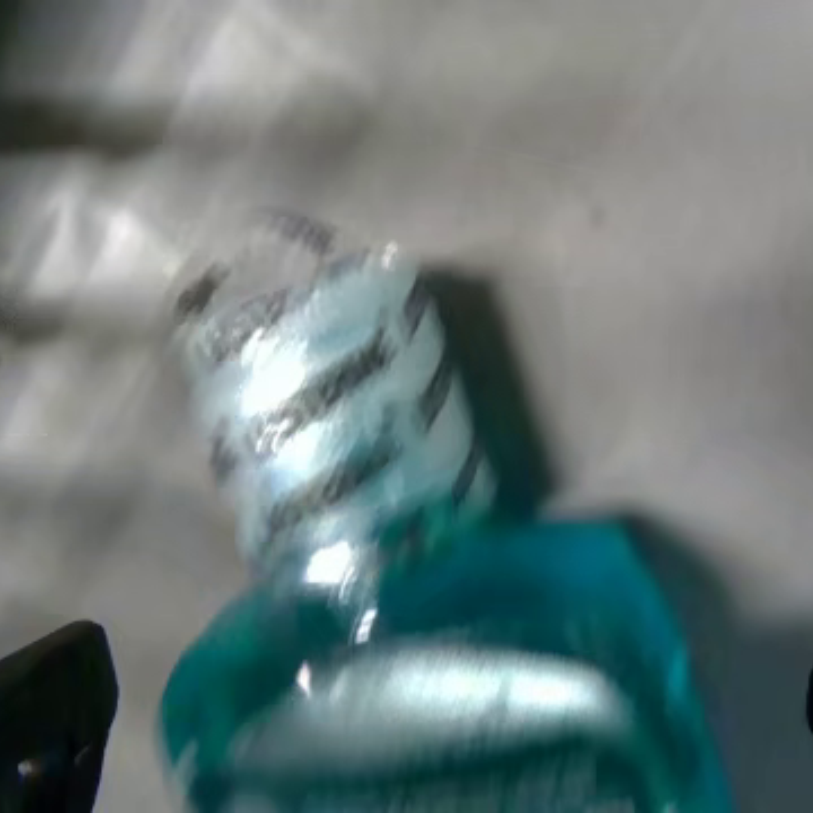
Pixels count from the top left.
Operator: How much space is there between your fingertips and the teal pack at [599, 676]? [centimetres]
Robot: around 2.3 centimeters
